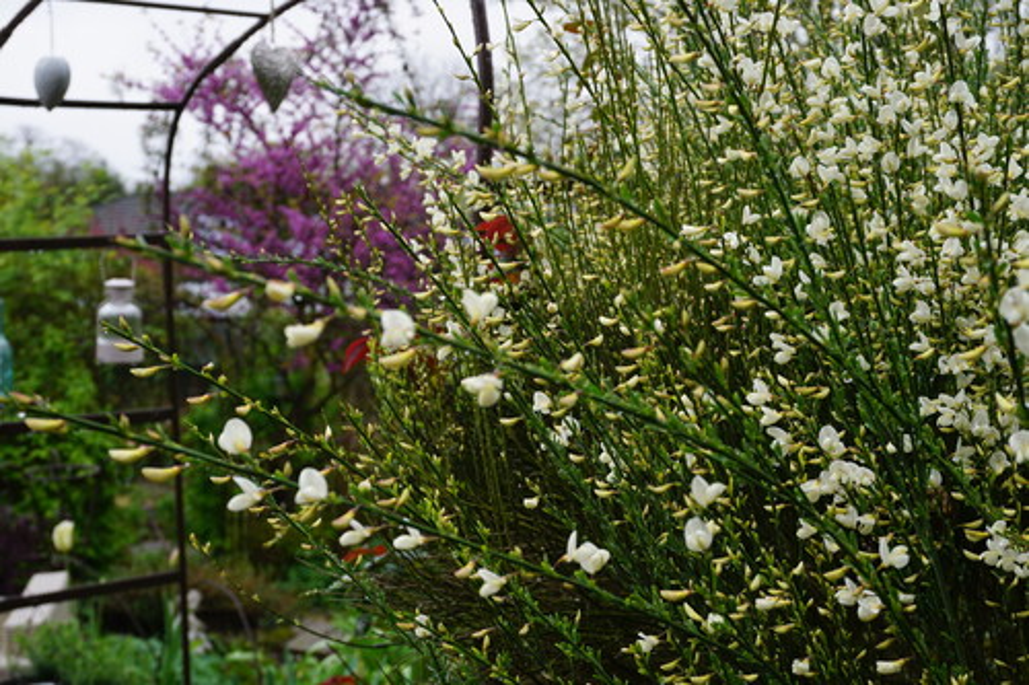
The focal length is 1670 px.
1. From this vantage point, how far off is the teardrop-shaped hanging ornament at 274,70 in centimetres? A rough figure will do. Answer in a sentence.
The estimated depth of the teardrop-shaped hanging ornament at 274,70 from the camera is 255 centimeters.
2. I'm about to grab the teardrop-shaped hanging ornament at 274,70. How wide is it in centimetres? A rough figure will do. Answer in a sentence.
Measured across, the teardrop-shaped hanging ornament at 274,70 comes to 7 centimeters.
